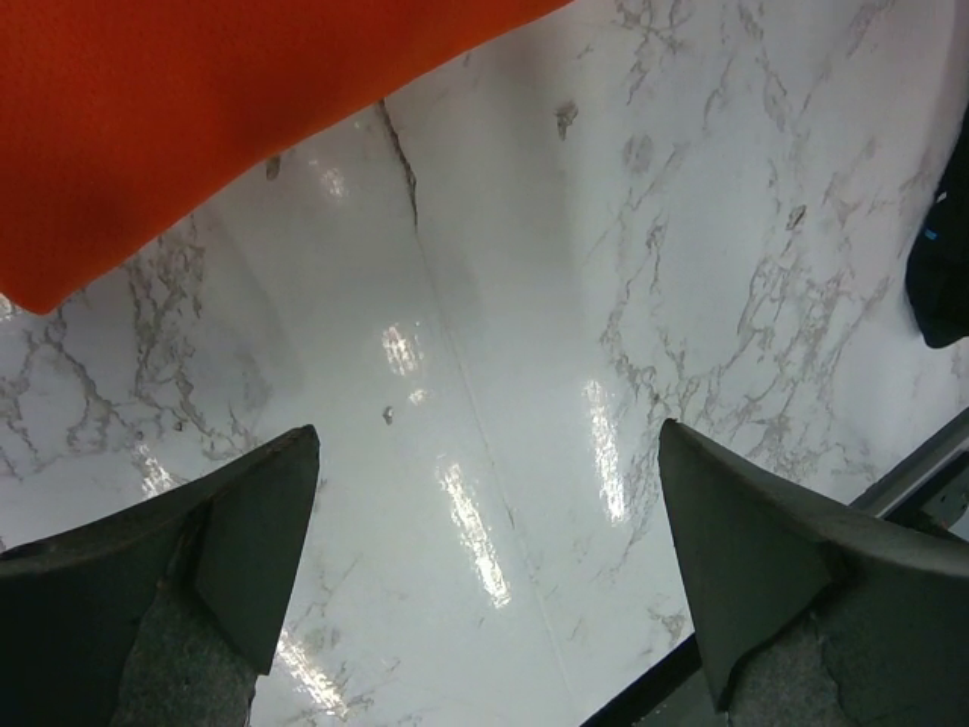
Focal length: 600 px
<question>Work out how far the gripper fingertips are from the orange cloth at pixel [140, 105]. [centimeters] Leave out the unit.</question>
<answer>9.9</answer>
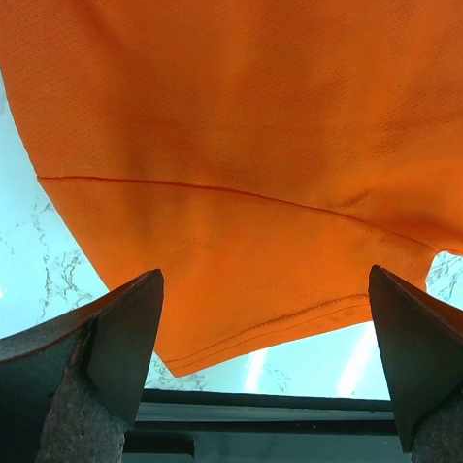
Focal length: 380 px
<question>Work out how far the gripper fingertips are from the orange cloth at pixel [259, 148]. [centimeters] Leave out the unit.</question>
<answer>5.7</answer>
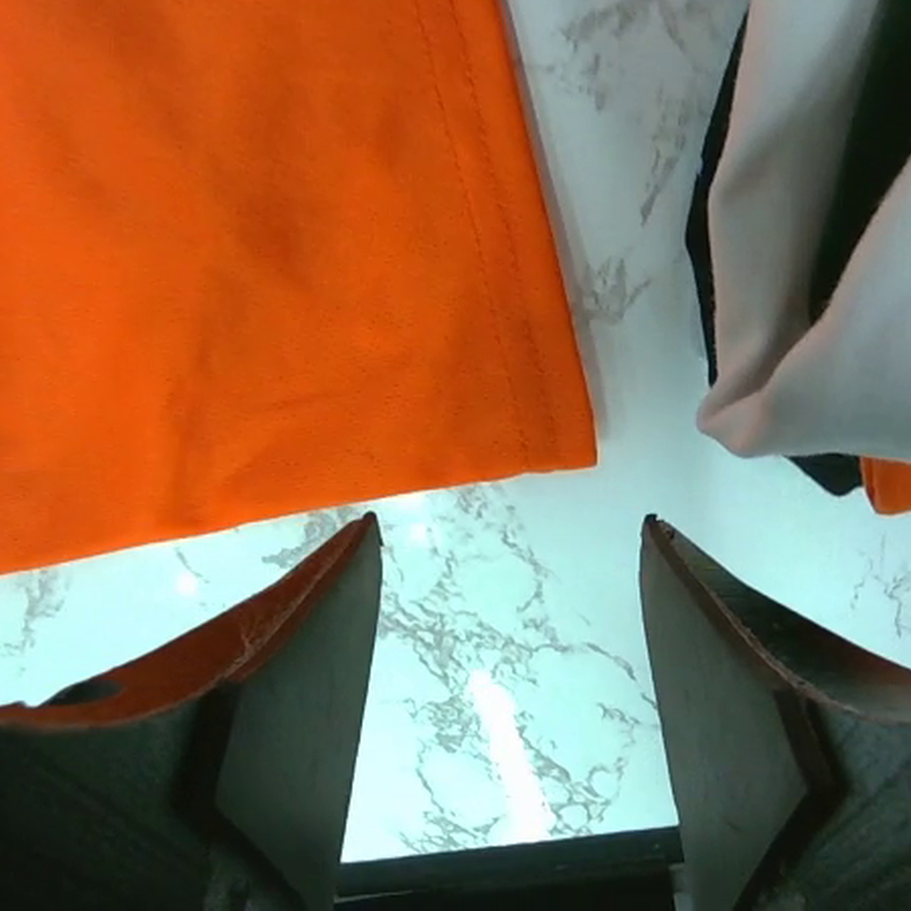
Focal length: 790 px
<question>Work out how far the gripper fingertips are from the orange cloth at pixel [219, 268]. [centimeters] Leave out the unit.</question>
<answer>9.0</answer>
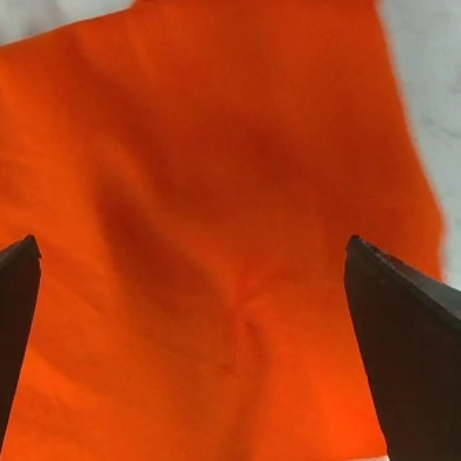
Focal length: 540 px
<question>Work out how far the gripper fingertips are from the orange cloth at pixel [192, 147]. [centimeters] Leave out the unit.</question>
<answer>6.2</answer>
